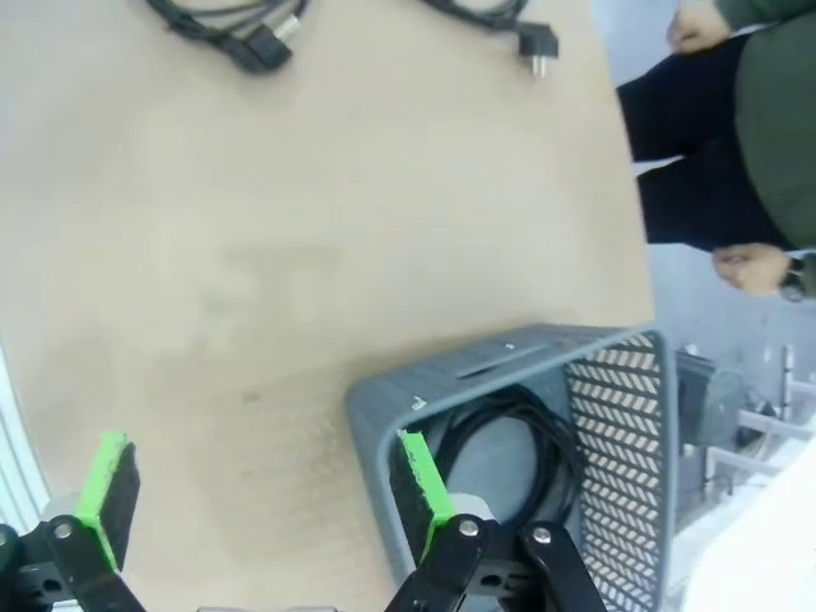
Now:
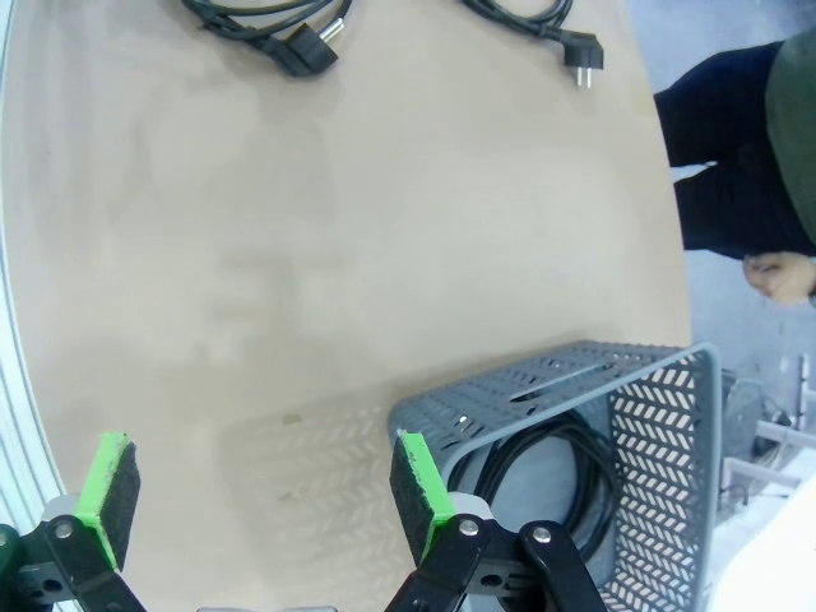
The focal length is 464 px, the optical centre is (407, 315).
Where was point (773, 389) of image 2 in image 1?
[757, 379]
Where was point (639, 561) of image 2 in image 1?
[605, 545]
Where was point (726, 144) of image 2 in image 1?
[694, 139]
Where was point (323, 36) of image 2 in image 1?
[278, 34]
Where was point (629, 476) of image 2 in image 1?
[590, 458]
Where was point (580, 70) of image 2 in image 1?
[535, 60]
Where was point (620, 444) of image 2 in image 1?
[580, 426]
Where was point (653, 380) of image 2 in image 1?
[608, 362]
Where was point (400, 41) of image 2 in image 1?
[356, 36]
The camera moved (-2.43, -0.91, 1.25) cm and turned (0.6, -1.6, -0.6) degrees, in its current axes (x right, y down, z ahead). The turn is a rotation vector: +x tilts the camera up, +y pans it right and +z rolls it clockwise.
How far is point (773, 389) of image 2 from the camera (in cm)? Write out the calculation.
Same point in image 1: (757, 379)
Lens distortion: too large to triangulate
Depth by eye ≈ 159.9 cm
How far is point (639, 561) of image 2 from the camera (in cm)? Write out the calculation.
Same point in image 1: (605, 545)
Lens distortion: too large to triangulate
Depth by eye ≈ 37.2 cm
